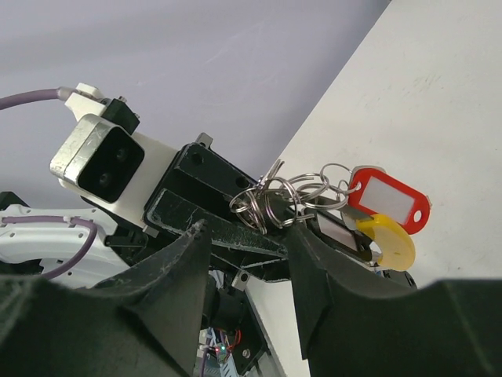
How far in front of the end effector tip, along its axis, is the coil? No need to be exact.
3 cm.
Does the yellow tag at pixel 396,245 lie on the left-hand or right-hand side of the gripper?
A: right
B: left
A
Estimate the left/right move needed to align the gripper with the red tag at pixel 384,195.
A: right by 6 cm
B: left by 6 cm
A
